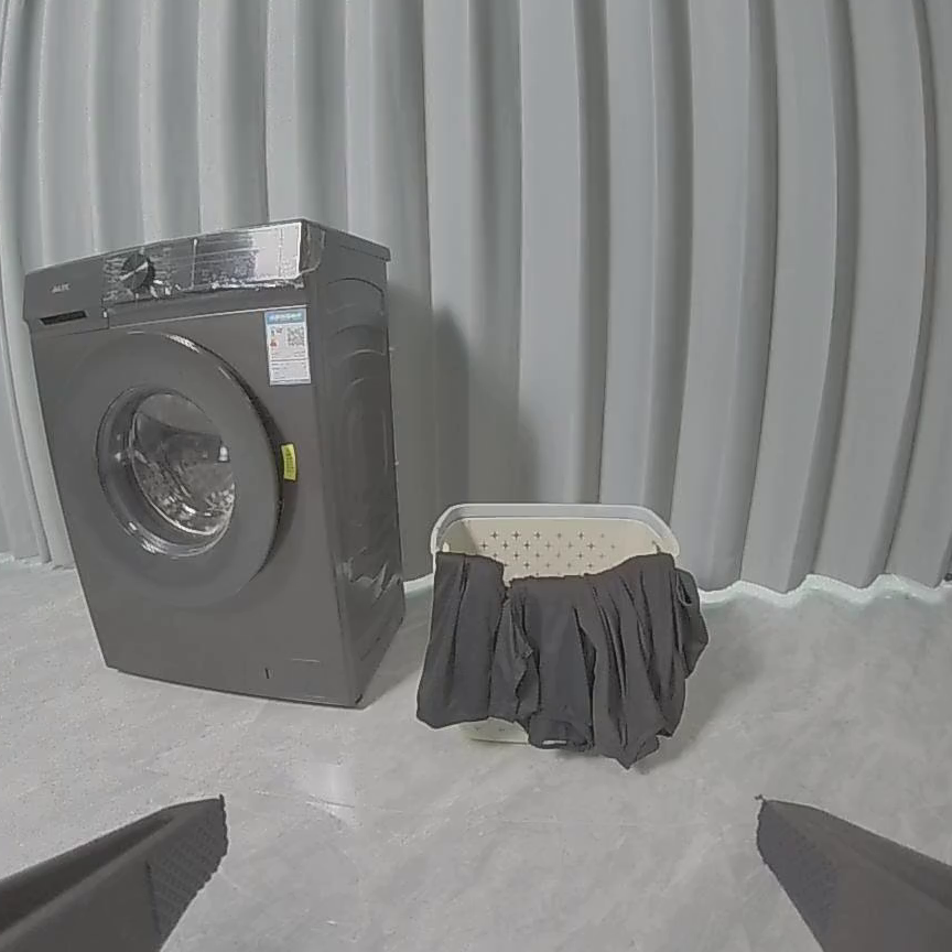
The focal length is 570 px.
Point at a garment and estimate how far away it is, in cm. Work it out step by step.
Location: (584, 658)
Opposite edges: (430, 631), (693, 667)
Size in the image = √((693 − 430)² + (667 − 631)²) = 265 px
Physical size ≈ 40.3 cm
Distance = focal length × physical size ÷ size in the image = 570 × 40.3 ÷ 265 = 86.7 cm
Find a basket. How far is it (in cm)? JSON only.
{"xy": [540, 540], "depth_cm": 108.4}
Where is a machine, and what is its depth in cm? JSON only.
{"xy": [209, 376], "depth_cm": 80.6}
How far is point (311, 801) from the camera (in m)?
0.824
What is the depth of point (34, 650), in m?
1.196
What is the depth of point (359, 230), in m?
1.246
